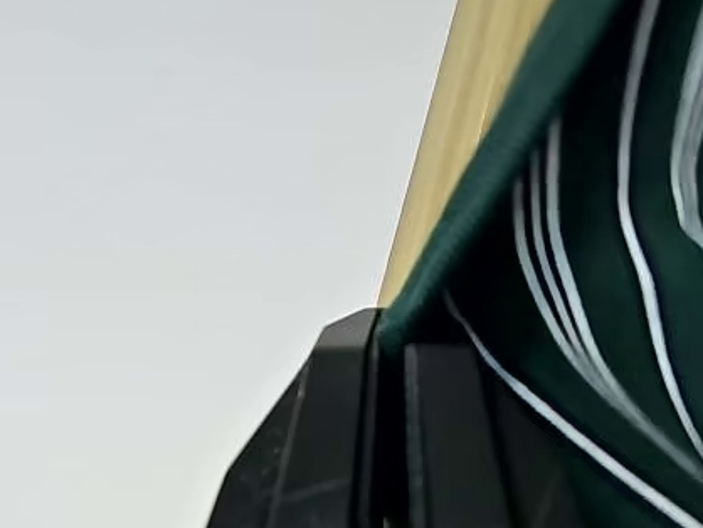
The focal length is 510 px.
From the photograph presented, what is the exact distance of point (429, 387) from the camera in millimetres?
68

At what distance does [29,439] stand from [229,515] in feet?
2.41

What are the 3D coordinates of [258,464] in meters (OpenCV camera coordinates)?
(-0.011, 0.024, 0.062)

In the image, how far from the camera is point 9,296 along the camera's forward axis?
0.66 metres

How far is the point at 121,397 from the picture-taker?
2.254 ft

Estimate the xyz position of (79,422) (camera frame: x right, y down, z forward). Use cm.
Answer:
(-34.8, 20.4, 67.1)

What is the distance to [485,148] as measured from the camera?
7.9cm

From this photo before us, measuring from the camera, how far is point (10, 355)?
2.138 feet

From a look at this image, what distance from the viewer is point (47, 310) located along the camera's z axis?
66.7 cm

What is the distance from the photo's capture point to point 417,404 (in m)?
0.07

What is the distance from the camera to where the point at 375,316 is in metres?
0.08

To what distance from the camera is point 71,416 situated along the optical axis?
669 millimetres

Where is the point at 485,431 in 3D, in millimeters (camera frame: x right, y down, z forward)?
(17, 21, 62)
